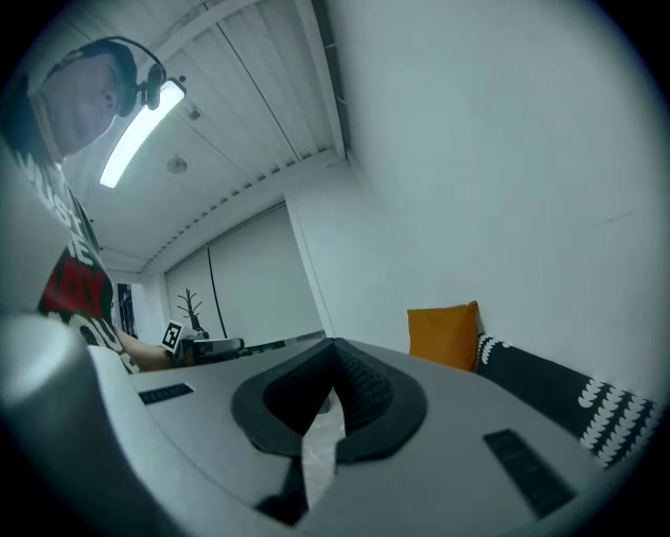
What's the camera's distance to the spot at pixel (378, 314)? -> Maybe 162.8 centimetres.
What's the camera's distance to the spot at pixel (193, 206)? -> Maybe 180.7 centimetres.
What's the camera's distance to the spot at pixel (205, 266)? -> Maybe 225.0 centimetres.
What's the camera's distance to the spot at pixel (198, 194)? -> Maybe 168.0 centimetres.
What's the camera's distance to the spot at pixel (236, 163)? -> Maybe 154.2 centimetres.
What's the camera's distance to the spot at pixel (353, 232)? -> Maybe 173.5 centimetres.
